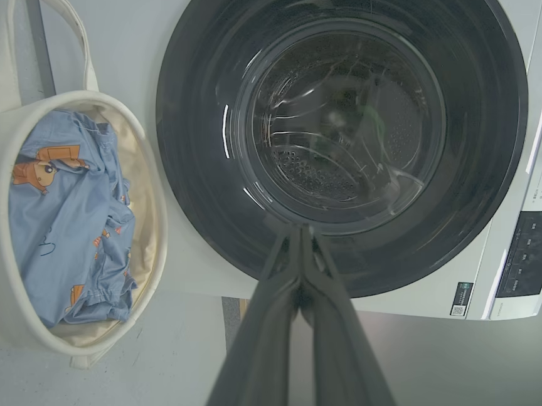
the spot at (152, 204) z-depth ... 51.5 centimetres
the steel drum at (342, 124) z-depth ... 44.9 centimetres
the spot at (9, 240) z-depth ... 27.7 centimetres
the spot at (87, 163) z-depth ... 36.9 centimetres
